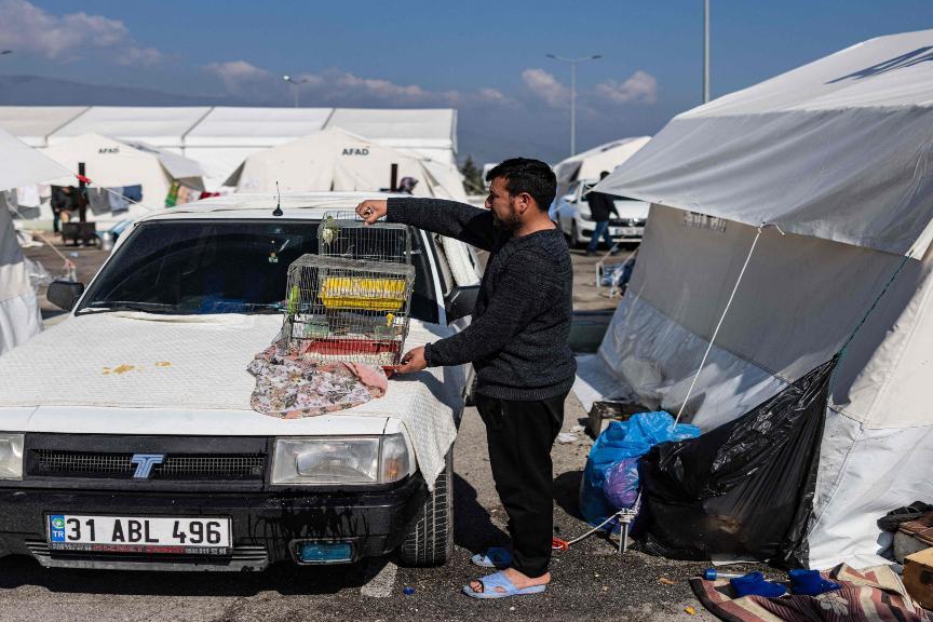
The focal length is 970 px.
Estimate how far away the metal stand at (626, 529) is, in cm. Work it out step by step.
Edges: (634, 503), (622, 553)
Actual size ≈ 24.2 cm
Size in pixels = √((634 − 622)² + (553 − 503)²) = 51 px
Depth = focal length × actual size ÷ size in pixels = 970 × 24.2 ÷ 51 = 460.3 cm
